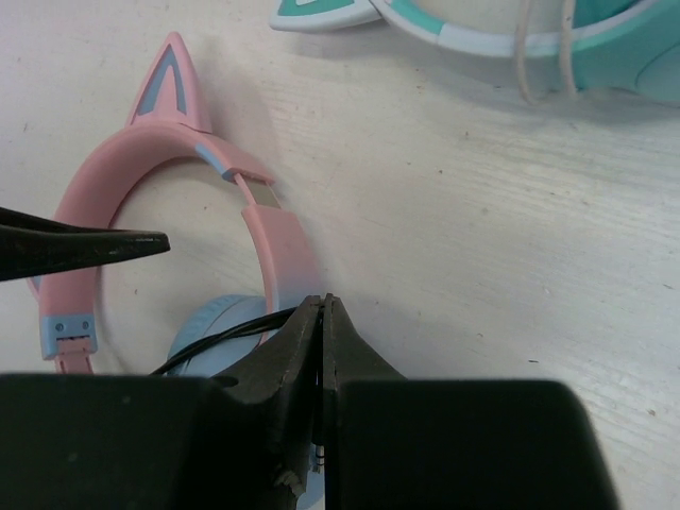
Sideways distance, fingertips to the pink headband @ (117, 181)? I need it in mm.
left: 118

